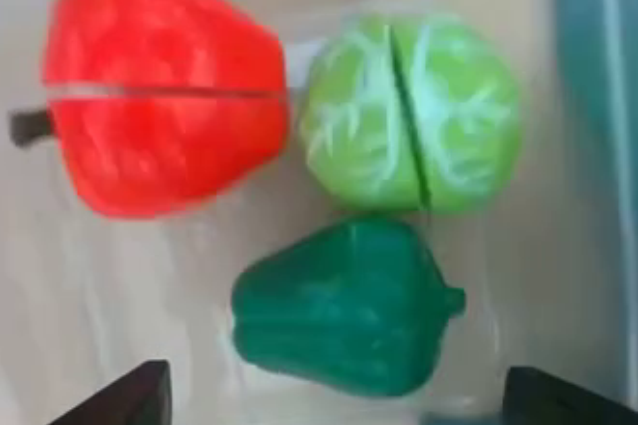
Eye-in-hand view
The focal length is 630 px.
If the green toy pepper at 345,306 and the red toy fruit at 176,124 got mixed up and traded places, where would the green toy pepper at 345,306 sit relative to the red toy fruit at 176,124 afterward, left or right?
left
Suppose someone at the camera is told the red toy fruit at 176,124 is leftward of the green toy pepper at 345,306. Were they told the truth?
yes
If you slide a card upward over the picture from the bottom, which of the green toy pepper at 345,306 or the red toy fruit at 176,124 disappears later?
the red toy fruit
